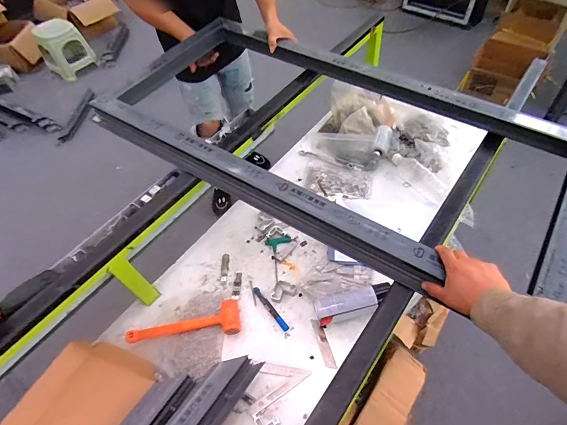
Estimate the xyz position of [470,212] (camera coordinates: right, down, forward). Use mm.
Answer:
(862, 3, 1552)

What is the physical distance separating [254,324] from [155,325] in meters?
0.243

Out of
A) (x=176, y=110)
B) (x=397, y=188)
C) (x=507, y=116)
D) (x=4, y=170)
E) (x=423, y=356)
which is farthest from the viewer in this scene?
(x=4, y=170)

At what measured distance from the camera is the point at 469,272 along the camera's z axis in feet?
1.840

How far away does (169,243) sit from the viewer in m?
1.840

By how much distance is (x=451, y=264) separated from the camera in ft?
1.923

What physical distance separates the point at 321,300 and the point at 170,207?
43.3 centimetres

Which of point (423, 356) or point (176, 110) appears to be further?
point (176, 110)

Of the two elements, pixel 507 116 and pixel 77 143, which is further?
pixel 77 143

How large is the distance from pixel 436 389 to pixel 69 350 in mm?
1155

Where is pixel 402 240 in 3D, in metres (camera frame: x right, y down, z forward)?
(0.232, 0.055, 0.657)

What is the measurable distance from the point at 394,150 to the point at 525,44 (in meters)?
1.850

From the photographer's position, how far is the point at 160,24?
1.243 metres

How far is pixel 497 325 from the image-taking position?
47.7cm

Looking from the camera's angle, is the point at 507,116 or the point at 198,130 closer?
the point at 507,116

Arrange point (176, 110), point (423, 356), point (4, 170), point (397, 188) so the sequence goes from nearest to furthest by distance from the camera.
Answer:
point (397, 188), point (423, 356), point (176, 110), point (4, 170)

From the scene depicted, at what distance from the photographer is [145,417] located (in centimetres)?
66.8

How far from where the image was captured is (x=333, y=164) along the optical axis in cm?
119.6

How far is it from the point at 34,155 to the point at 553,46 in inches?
129.83

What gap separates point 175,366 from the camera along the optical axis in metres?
0.817

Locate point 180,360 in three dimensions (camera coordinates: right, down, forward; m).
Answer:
(-0.238, 0.350, 0.825)

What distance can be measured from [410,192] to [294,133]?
108.9 cm

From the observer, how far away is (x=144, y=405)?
2.245 feet
